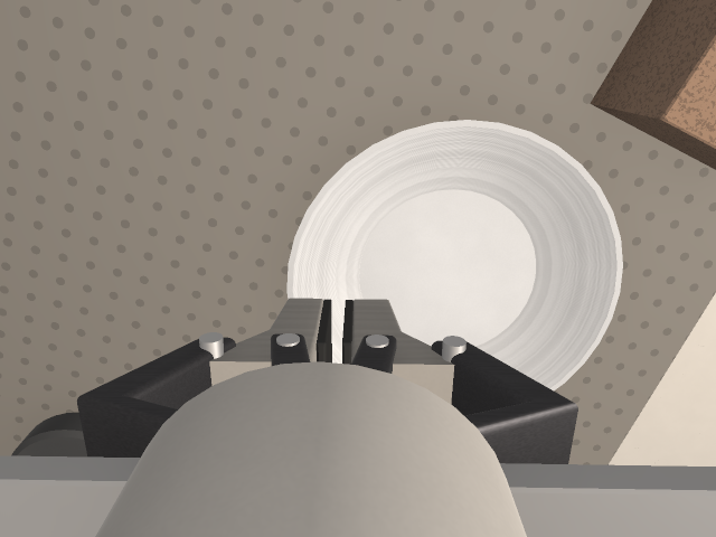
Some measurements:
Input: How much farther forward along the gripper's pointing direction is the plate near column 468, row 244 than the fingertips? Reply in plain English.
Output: The approach depth from the fingertips to the plate near column 468, row 244 is about 0.159 metres.
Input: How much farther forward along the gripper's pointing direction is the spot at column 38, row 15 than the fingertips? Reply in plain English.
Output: The approach depth from the fingertips to the spot at column 38, row 15 is about 0.157 metres.
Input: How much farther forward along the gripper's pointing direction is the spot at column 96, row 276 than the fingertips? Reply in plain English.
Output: The approach depth from the fingertips to the spot at column 96, row 276 is about 0.161 metres.
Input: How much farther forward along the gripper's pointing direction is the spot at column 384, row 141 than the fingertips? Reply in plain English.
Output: The approach depth from the fingertips to the spot at column 384, row 141 is about 0.135 metres.
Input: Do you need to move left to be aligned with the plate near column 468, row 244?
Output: no
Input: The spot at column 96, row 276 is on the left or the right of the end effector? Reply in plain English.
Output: To center on the spot at column 96, row 276, the arm must translate left.
